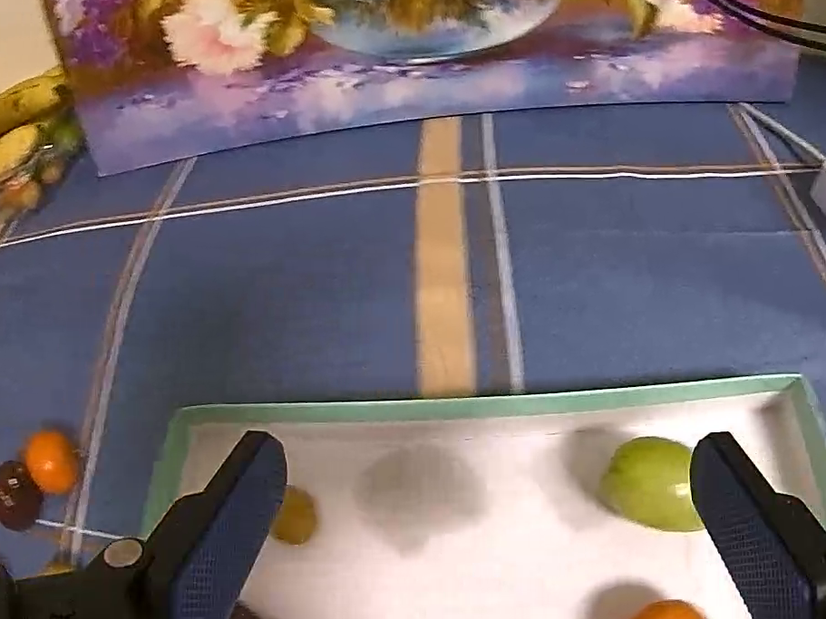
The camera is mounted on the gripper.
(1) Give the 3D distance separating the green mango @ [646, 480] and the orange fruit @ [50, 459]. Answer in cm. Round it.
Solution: 29 cm
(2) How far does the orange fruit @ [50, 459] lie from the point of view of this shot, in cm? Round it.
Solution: 21 cm
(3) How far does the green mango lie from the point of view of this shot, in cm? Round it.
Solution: 19 cm
